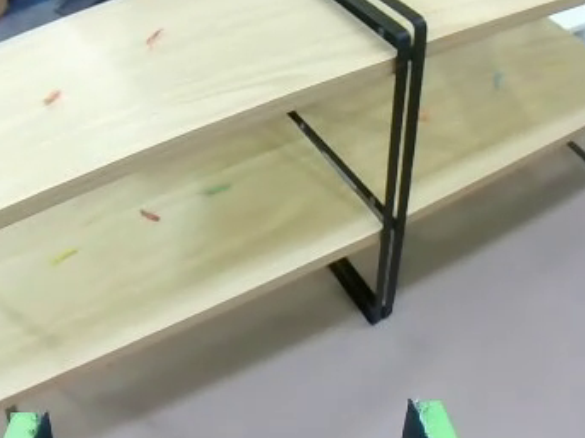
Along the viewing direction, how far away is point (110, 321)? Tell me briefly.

Around 0.489 m.

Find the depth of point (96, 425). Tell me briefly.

Depth: 0.589 m.

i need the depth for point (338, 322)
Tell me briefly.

Depth: 0.662 m.

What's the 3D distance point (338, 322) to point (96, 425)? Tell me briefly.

About 0.279 m, straight-line.

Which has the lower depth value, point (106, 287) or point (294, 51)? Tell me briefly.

I'd say point (294, 51).

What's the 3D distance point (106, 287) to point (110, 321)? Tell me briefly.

Around 0.035 m.

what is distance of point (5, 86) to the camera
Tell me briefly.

Maybe 0.409 m.

